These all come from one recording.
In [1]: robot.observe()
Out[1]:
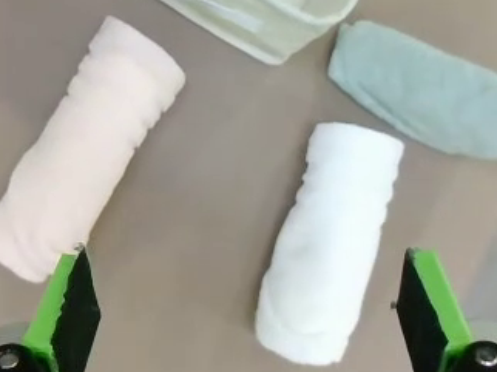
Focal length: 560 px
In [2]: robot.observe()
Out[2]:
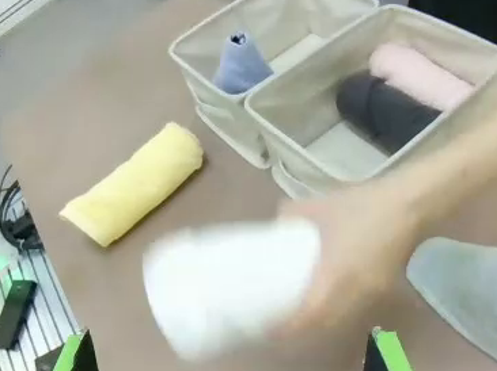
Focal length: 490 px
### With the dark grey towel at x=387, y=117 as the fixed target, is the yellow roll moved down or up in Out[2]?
up

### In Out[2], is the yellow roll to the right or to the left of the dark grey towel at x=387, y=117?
left

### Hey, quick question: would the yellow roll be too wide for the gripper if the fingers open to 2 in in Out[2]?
yes

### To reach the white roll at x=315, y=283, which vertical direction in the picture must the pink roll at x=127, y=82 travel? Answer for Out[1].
down

